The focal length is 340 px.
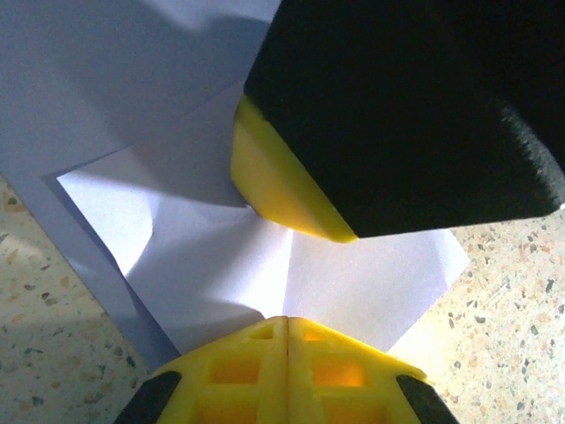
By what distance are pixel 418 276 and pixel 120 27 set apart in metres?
0.118

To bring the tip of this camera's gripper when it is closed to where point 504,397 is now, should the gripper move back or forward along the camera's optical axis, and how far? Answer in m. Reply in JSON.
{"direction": "forward", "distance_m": 0.018}

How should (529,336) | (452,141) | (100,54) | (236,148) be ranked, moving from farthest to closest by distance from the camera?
(529,336)
(100,54)
(236,148)
(452,141)

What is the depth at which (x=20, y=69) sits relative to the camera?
0.090 m

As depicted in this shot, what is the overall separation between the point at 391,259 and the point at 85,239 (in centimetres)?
8.8

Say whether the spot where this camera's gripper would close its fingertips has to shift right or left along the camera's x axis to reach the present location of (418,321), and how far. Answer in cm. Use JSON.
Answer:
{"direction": "right", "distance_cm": 4.2}

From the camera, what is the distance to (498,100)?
0.046 m

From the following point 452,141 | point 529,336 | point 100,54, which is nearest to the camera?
point 452,141

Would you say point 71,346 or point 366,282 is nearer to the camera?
point 71,346

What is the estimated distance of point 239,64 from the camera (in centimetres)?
10.7

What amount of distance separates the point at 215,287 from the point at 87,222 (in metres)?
0.037

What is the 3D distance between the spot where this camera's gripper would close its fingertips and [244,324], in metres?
0.012

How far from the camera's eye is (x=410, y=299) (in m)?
0.108

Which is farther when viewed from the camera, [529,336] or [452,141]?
[529,336]

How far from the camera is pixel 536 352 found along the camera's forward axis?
117mm

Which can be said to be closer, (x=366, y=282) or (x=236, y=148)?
(x=236, y=148)

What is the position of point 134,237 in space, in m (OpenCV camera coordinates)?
(-0.039, 0.007, 0.090)

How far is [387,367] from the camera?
2.60 inches

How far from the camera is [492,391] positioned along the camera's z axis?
110 mm

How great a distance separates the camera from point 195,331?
90 mm

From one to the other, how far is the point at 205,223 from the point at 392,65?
0.065 meters

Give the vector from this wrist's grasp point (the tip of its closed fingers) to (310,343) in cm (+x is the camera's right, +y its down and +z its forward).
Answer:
(0.5, -0.5, -1.8)

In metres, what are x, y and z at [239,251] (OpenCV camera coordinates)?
(-0.012, 0.011, 0.097)

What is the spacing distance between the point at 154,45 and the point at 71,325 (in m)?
0.080

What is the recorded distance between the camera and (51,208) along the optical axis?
87mm

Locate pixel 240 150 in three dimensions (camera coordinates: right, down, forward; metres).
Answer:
(-0.009, -0.013, 0.075)

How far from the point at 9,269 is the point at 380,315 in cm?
10.0
